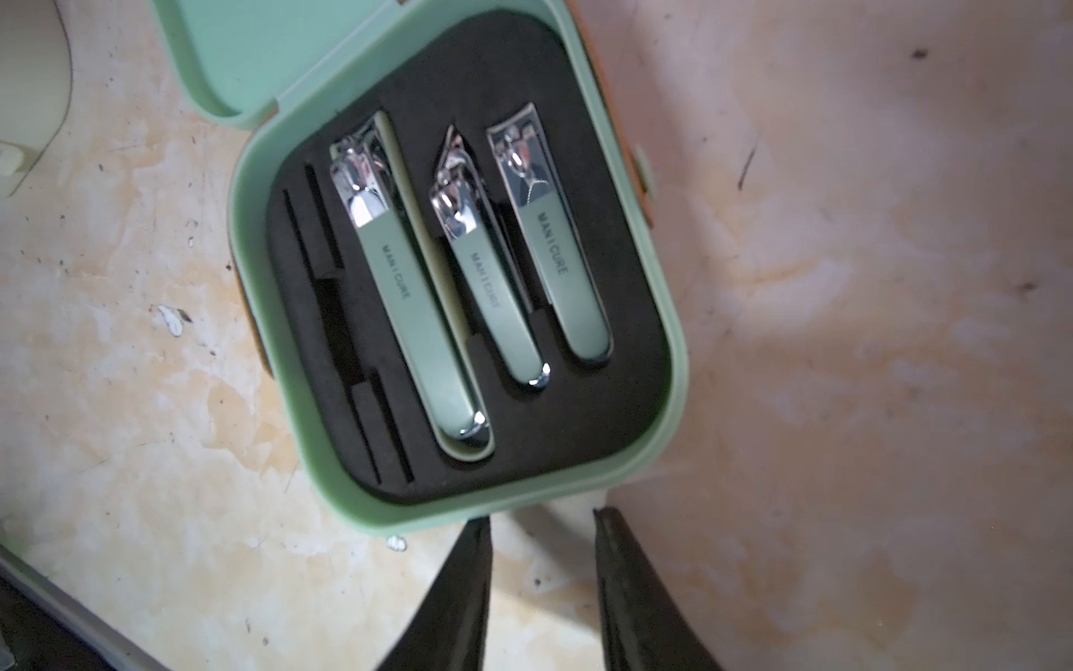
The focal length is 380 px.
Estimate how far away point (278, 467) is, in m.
0.139
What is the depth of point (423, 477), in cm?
10.4
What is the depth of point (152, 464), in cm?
16.5
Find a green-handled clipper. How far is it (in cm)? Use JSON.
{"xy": [516, 138], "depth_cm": 8.7}
